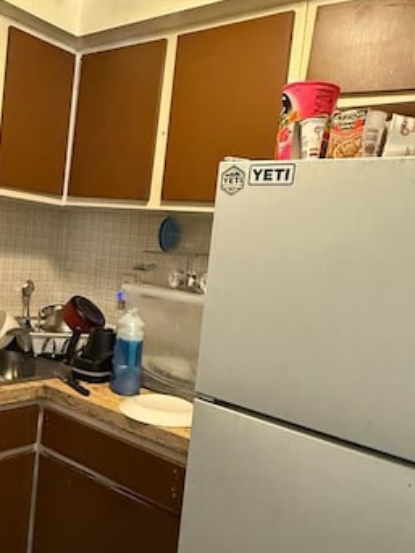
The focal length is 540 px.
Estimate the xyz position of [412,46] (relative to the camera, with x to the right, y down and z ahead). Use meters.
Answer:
(0.47, -0.55, 1.43)

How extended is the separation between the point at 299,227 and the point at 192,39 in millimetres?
989

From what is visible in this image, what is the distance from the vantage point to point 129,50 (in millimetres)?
1876

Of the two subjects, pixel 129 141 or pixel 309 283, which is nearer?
pixel 309 283

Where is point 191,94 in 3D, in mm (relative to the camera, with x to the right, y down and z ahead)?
(-68, -575, 1738)

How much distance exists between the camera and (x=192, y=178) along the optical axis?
1.72 m

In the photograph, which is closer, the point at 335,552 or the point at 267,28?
the point at 335,552

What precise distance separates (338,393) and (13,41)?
60.3 inches

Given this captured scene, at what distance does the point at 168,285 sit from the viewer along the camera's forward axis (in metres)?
2.02

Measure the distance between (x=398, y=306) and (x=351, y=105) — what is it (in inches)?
29.3

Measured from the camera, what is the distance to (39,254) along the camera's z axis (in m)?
2.29

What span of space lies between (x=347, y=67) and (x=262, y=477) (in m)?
1.05

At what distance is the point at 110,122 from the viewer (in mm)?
1904

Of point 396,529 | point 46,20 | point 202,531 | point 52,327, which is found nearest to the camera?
point 396,529

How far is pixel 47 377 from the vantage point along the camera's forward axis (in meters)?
1.73

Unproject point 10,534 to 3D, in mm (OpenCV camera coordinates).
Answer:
(-620, 804, 1601)

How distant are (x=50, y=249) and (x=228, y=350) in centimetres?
144

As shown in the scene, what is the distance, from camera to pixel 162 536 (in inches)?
54.7

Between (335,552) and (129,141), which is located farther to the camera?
(129,141)

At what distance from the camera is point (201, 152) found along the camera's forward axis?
1703 millimetres

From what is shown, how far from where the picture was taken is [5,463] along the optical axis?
5.06 feet

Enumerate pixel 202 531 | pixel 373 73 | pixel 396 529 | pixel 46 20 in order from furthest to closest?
pixel 46 20, pixel 373 73, pixel 202 531, pixel 396 529

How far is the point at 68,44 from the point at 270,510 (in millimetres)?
1715
